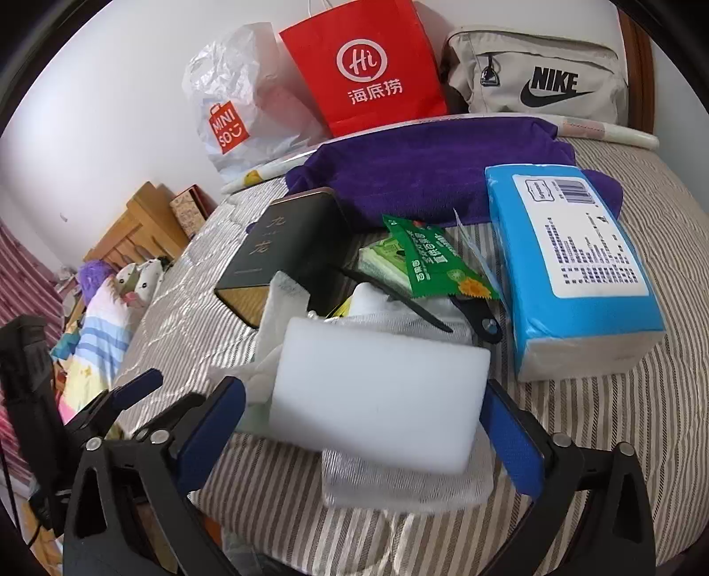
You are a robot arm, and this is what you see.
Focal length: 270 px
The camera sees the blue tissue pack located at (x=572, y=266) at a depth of 10.8 cm.
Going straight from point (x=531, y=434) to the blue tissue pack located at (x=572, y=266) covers 9.1 cm.
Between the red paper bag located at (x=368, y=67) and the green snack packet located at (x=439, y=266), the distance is 41.1 cm.
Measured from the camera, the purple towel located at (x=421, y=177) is 30.0 cm away.
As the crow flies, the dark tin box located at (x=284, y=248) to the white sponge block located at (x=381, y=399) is 13.8 cm.
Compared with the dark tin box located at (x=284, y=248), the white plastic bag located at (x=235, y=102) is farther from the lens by 16.8 cm.
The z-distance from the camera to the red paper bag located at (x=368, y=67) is 33.2 cm.
